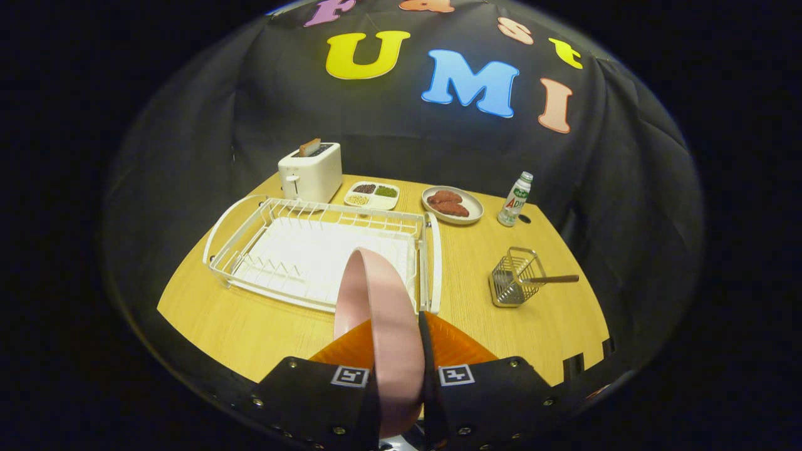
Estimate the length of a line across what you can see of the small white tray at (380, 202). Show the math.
Physical span ≈ 16.6 cm
Edges: (347, 191), (398, 198)
Span in pixels = √((398 − 347)² + (198 − 191)²) = 51 px
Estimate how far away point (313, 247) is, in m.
0.415
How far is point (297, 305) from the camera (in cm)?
29.7
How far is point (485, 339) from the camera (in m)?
0.281
